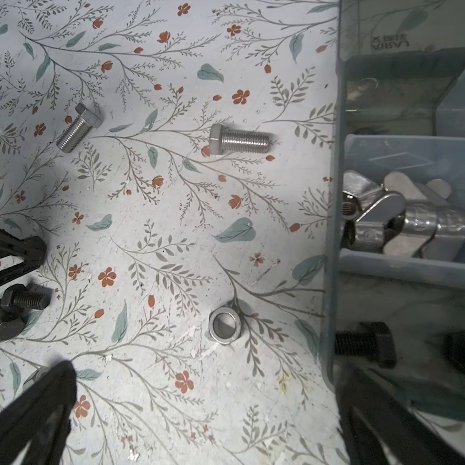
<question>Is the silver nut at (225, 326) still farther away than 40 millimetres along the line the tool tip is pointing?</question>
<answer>Yes</answer>
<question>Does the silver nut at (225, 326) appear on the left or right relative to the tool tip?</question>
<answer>right</answer>
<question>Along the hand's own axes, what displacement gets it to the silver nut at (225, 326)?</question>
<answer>Right by 16 millimetres, down by 58 millimetres, forward by 77 millimetres</answer>
